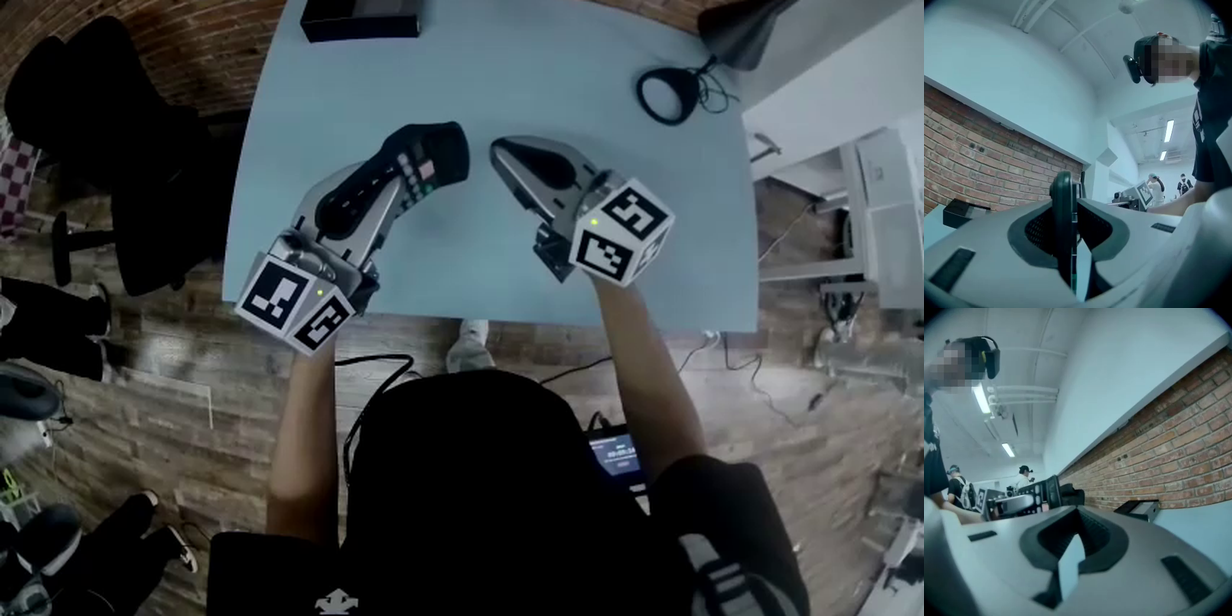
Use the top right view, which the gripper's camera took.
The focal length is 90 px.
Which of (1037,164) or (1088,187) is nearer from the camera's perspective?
(1037,164)

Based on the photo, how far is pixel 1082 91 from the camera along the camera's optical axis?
1293 millimetres

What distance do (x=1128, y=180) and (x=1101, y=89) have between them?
2674 millimetres

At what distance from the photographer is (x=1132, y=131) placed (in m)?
2.908

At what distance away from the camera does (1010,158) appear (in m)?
0.553

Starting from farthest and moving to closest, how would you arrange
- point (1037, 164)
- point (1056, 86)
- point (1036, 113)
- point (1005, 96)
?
point (1056, 86)
point (1037, 164)
point (1036, 113)
point (1005, 96)

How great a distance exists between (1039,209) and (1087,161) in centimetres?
100.2

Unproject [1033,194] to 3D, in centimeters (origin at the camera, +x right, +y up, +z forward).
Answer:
(-35.9, -33.6, 64.2)

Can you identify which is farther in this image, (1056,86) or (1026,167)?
(1056,86)

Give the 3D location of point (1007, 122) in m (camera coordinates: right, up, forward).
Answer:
(-0.454, 0.212, 0.474)

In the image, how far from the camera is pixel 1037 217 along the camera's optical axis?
64 mm

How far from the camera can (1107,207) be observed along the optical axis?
81 millimetres

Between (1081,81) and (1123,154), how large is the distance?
2.214 m

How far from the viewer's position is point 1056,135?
2.478ft

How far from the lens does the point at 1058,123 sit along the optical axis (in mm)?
797

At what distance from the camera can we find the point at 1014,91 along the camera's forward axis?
486 millimetres

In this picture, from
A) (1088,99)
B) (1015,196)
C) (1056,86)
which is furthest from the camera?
(1088,99)

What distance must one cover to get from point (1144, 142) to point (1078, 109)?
11.974 ft

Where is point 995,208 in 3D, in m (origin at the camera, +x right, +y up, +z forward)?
(-0.539, -0.375, 0.408)

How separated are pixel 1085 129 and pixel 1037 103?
0.660m

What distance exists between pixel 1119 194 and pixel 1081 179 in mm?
572

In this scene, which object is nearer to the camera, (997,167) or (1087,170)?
(997,167)

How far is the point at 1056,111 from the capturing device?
2.620 ft
